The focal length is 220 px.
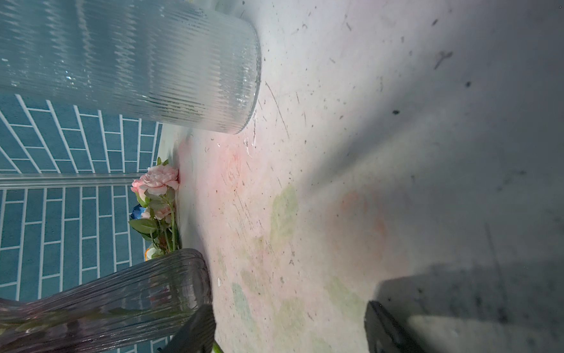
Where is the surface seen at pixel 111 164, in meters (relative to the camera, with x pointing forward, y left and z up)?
(0.731, 0.574, 0.035)

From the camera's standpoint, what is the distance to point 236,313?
0.225m

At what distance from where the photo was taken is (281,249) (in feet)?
0.510

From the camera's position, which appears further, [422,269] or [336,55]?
[336,55]

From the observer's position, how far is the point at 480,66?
0.068 m

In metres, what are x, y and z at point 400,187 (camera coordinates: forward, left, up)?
(0.087, -0.048, -0.004)

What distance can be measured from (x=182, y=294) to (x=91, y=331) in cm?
9.8

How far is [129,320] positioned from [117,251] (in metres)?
0.591

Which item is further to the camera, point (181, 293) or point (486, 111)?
point (181, 293)

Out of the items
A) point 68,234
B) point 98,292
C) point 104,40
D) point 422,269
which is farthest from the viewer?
point 68,234

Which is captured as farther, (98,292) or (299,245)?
(98,292)

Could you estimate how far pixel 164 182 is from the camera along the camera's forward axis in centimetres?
41.9

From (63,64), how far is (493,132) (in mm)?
210

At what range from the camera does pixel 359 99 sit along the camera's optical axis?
103 mm

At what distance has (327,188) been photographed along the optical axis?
0.389 feet

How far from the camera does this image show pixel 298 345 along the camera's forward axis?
142 mm

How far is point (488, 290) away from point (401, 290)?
2.8 centimetres

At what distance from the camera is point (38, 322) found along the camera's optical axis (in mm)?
229

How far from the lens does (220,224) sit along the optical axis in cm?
25.4

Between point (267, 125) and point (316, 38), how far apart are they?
0.063m

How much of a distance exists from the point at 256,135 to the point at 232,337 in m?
0.211

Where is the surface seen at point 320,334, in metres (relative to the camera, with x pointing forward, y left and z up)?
(0.124, -0.023, -0.087)

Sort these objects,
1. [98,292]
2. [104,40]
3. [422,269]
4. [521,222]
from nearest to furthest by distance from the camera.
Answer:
[521,222]
[422,269]
[104,40]
[98,292]
